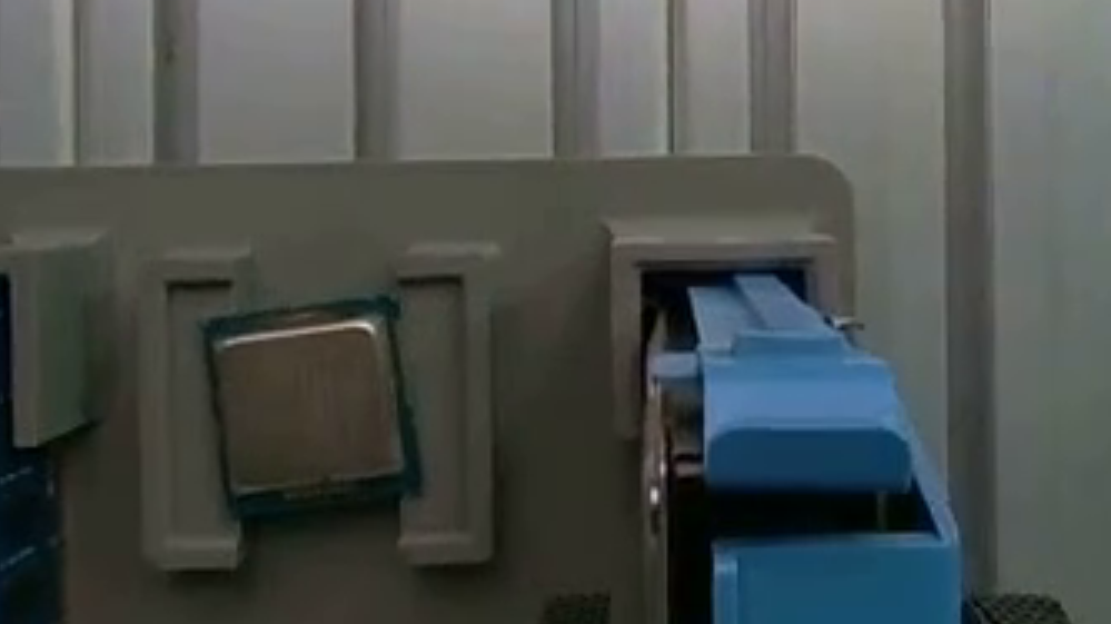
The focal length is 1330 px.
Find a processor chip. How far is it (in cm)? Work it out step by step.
Position in the image: (301, 405)
Opposite edges: (298, 308), (325, 503)
Apparent size = √((325 - 298)² + (503 - 308)²) = 197 px
Real size ≈ 3.7 cm
Depth = focal length · real size / apparent size = 1330 · 3.7 / 197 = 25.0 cm
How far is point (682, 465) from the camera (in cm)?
11.6
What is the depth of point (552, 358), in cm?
25.8
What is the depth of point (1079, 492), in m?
0.272
